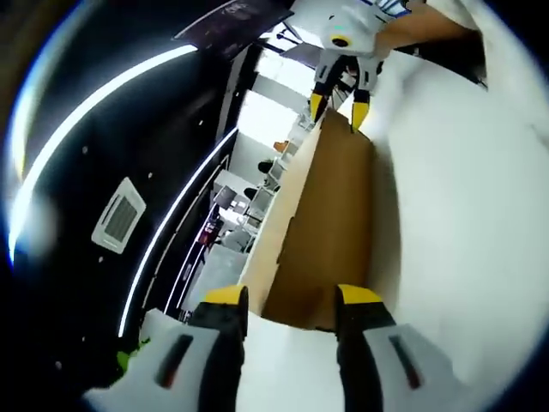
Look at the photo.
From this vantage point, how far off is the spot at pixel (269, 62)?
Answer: 3.7 meters
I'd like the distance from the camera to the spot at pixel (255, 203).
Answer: 3.2 meters
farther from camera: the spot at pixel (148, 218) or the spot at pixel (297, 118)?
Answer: The spot at pixel (297, 118)
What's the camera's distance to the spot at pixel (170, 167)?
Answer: 3.0 meters
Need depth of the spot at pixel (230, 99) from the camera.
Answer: 4.0 meters
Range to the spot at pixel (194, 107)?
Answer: 2.8 meters
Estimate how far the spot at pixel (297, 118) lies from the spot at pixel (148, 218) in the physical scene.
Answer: 4.5 meters
